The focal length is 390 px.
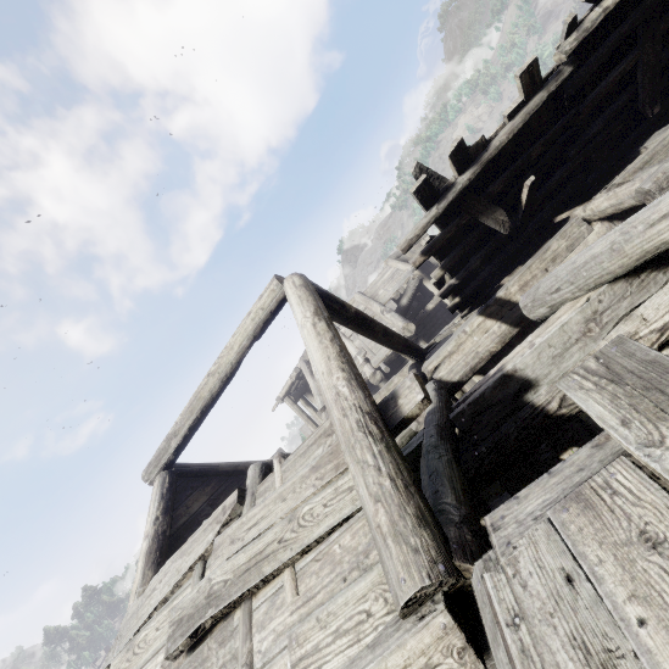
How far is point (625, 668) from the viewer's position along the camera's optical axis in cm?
140

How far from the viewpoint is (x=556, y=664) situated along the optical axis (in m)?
1.58

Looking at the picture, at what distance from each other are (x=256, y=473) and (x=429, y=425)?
7.33 ft

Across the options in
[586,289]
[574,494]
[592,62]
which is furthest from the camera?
[592,62]

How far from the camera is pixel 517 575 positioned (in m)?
1.97

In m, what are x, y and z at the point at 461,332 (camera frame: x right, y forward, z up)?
(2.68, 8.22, 0.07)

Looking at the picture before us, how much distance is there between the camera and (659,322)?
3.85 m

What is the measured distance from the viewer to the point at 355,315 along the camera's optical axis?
25.5ft

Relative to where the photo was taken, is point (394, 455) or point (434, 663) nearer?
point (434, 663)

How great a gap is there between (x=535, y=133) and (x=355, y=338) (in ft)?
39.2

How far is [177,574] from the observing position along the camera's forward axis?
475 cm

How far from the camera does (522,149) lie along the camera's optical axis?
723cm

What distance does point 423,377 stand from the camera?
28.5 ft

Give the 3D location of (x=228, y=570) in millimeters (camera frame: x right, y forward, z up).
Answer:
(-1023, 3860, -2277)

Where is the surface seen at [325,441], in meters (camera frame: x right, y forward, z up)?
(-0.09, 4.25, -1.15)

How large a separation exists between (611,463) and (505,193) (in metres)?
7.16

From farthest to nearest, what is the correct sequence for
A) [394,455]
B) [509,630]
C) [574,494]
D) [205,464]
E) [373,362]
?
[373,362], [205,464], [394,455], [574,494], [509,630]

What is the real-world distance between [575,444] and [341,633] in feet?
33.8

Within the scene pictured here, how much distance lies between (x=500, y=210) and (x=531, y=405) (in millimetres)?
4695

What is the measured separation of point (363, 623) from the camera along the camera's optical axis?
8.63 ft

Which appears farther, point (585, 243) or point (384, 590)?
point (585, 243)

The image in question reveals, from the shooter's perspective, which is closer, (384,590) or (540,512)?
(540,512)

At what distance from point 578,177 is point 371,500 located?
9.03 m
